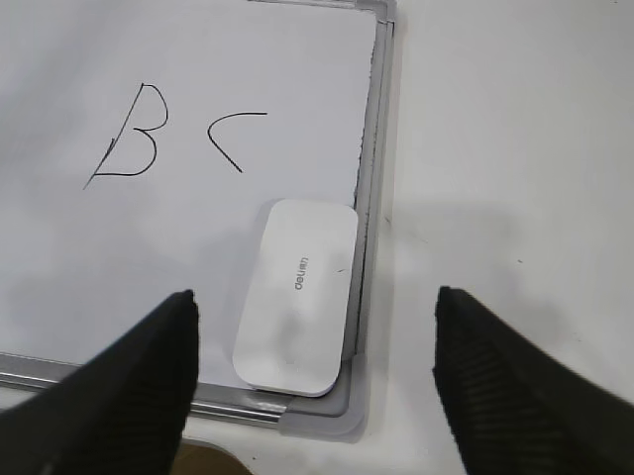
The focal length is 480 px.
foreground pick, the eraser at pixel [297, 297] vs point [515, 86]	The eraser at pixel [297, 297]
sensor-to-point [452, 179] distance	40.4cm
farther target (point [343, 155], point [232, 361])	Point [343, 155]
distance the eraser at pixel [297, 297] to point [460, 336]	20.0cm
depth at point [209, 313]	32.5cm
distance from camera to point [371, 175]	39.6cm
